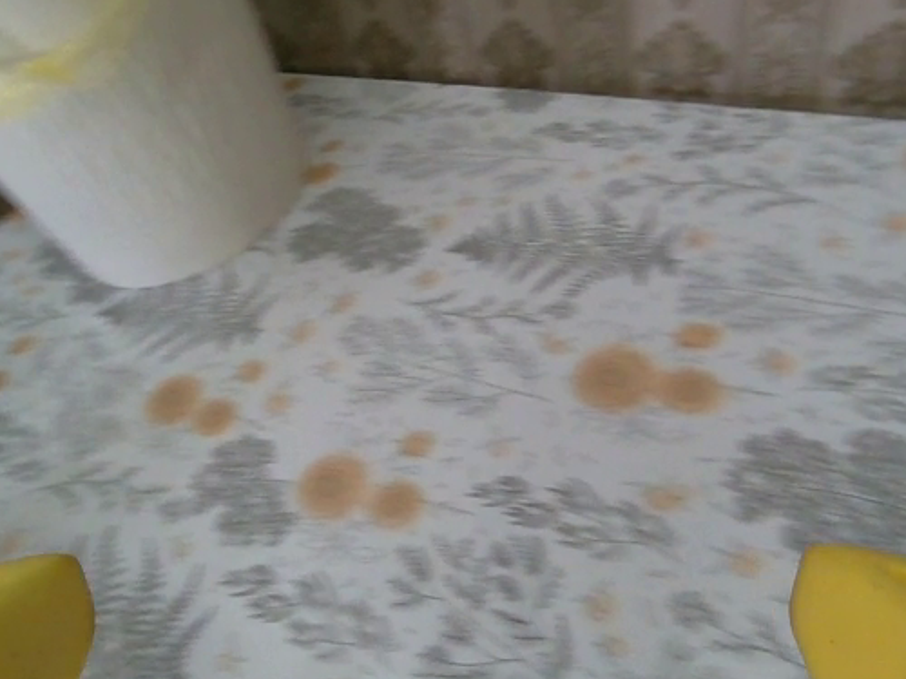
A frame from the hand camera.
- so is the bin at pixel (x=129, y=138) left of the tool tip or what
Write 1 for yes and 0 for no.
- 1
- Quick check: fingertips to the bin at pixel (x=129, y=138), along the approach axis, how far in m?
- about 0.382 m
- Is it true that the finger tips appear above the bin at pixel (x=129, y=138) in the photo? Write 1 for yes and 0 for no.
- 0
